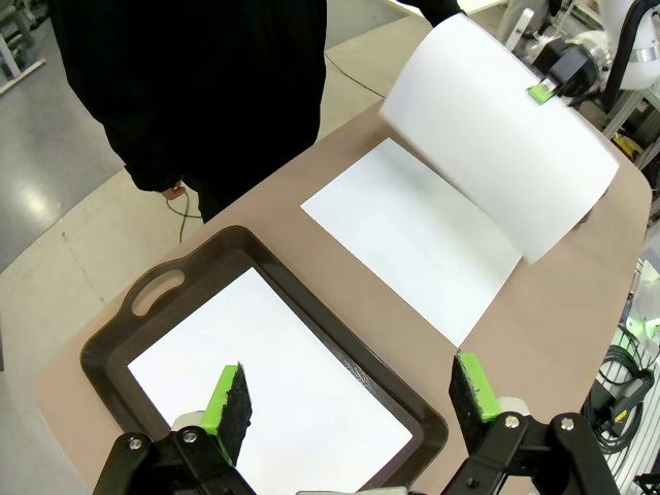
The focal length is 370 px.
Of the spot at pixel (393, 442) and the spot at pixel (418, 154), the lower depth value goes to the spot at pixel (393, 442).
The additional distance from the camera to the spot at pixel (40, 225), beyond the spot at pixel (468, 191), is 95.0 centimetres.
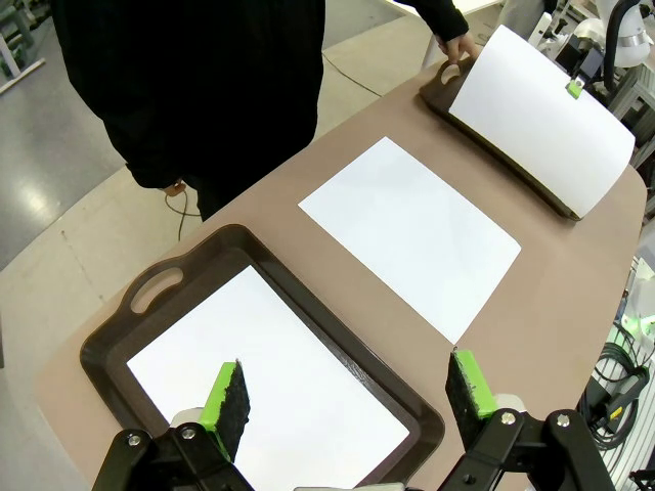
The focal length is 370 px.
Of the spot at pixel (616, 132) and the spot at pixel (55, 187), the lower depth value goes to the spot at pixel (616, 132).
